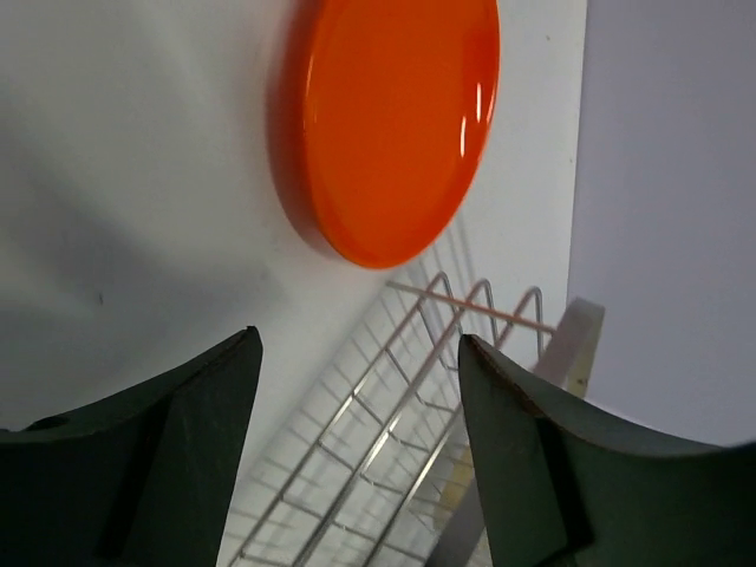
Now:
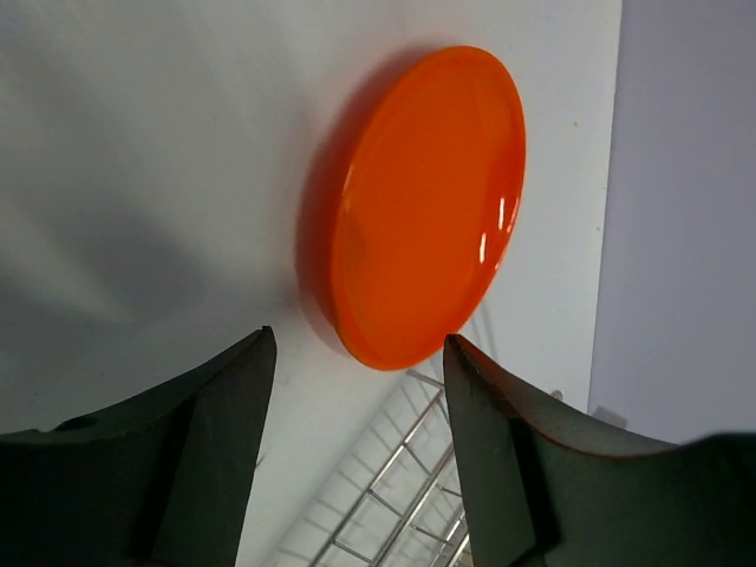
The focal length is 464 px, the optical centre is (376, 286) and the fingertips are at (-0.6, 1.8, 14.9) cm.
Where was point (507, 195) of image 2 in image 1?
[483, 83]
